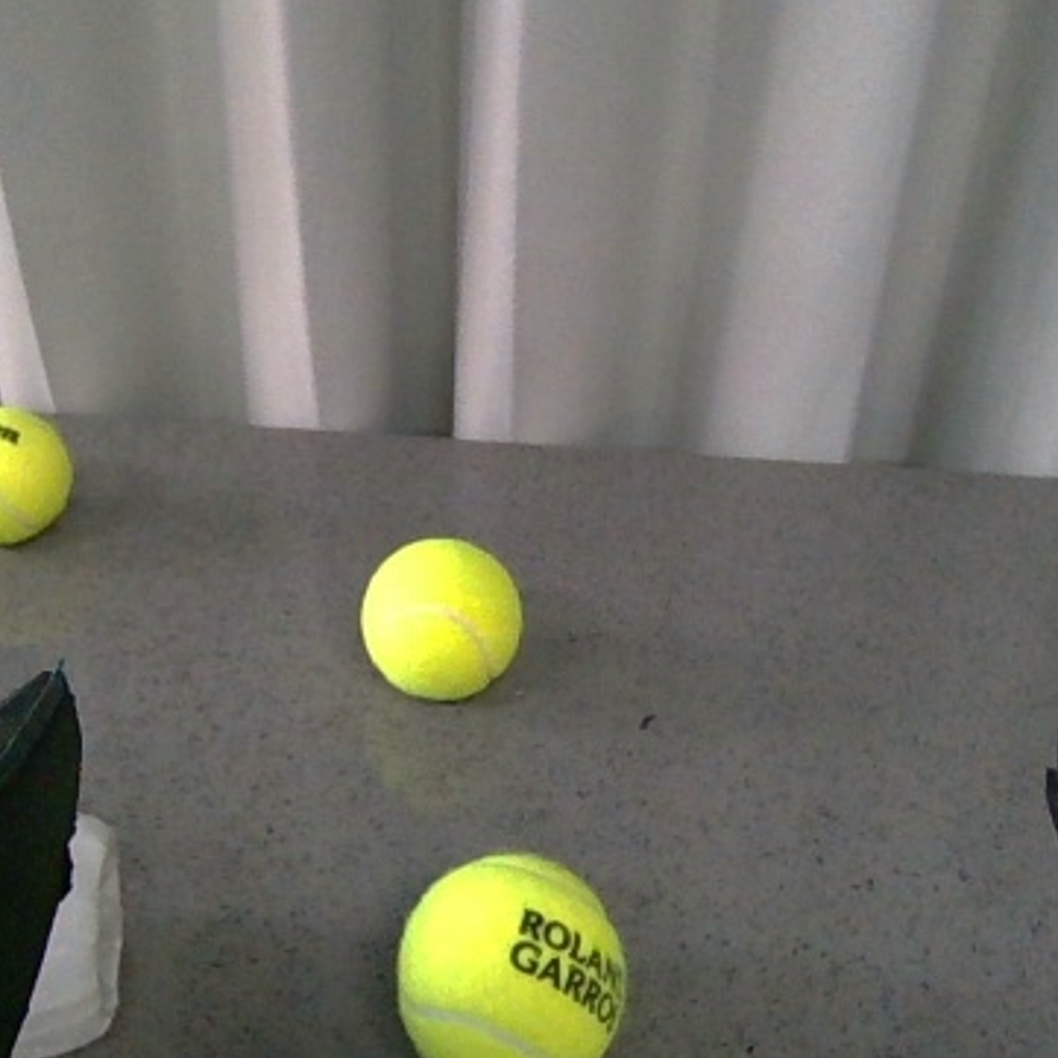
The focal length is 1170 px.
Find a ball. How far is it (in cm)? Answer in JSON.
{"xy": [514, 965], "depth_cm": 32.0}
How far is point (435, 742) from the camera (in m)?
0.479
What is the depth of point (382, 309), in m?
0.685
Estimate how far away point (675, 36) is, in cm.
60.1
